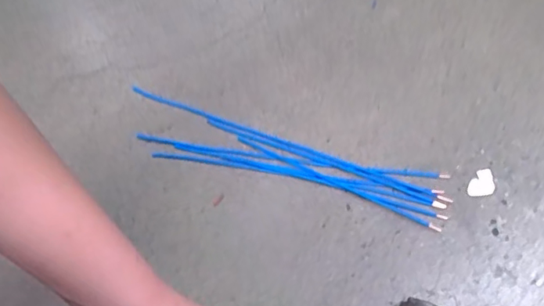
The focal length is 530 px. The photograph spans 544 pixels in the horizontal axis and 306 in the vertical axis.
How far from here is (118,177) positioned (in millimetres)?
641

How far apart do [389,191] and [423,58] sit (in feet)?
0.628

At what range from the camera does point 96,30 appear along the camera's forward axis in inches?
29.29

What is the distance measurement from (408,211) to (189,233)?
0.251 metres

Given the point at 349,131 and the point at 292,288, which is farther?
the point at 349,131

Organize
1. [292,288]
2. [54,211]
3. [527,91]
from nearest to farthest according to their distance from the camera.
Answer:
[54,211] → [292,288] → [527,91]

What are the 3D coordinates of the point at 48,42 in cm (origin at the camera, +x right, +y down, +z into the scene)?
(-30.8, -15.3, 73.7)

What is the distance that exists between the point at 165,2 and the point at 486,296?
0.570 meters

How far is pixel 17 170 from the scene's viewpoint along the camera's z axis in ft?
0.993

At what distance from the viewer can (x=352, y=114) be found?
65.1cm

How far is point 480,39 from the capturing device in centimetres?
67.9

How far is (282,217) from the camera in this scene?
1.990ft

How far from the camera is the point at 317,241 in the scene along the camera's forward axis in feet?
1.939

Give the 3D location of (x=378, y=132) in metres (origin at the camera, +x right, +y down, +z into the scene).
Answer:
(0.131, -0.025, 0.638)

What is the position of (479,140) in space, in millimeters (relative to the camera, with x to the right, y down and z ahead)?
(248, -15, 621)

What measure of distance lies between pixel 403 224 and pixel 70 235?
38.7cm

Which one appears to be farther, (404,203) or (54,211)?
(404,203)

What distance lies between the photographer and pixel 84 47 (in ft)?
2.385

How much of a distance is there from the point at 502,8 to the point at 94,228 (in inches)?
24.18

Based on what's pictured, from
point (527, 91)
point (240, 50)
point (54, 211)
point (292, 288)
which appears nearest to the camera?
point (54, 211)

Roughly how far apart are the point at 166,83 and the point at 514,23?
46.6 cm

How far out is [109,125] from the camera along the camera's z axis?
674mm
